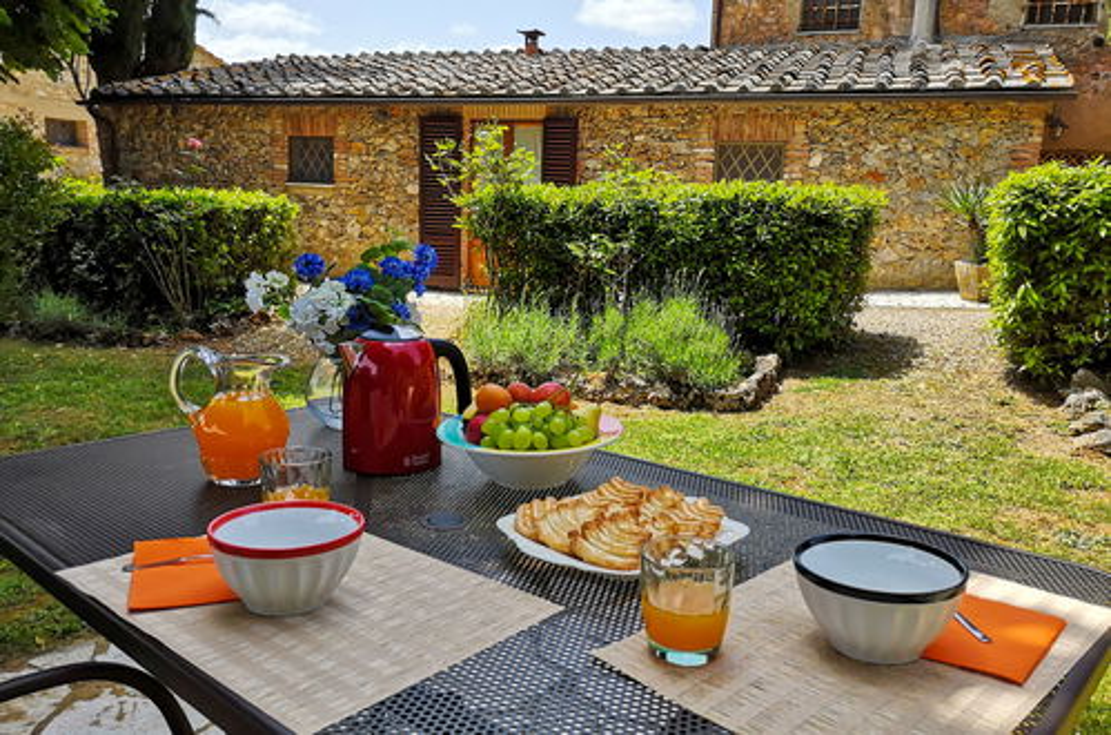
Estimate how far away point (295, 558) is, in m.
1.077
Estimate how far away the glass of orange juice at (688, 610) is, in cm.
98.0
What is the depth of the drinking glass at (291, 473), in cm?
138.6
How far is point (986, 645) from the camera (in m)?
1.041
